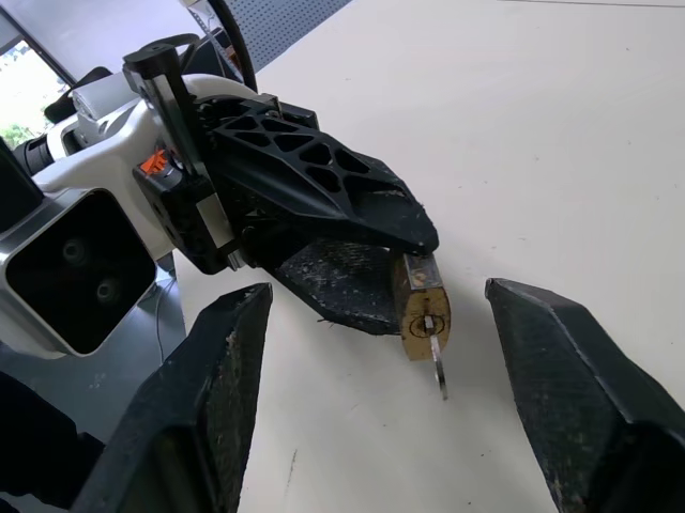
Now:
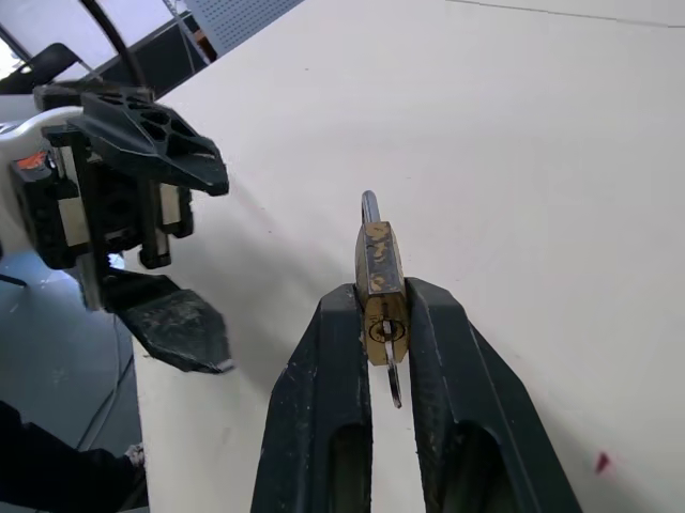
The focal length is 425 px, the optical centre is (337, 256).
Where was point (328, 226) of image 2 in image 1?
hidden
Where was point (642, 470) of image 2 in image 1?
out of view
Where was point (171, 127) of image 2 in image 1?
moved
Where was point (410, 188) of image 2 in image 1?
[481, 197]
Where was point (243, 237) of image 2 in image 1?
hidden
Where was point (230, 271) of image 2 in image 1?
hidden
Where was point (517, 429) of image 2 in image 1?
on the gripper
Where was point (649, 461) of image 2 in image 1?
out of view
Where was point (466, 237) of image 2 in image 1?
[552, 249]
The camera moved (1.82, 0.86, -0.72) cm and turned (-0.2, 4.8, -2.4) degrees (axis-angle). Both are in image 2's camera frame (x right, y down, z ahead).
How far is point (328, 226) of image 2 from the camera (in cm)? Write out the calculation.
In image 1: hidden, so can't triangulate
Depth ~ 25.4 cm
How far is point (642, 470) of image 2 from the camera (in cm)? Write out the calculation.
In image 1: out of view, so can't triangulate
Depth ~ 12.2 cm
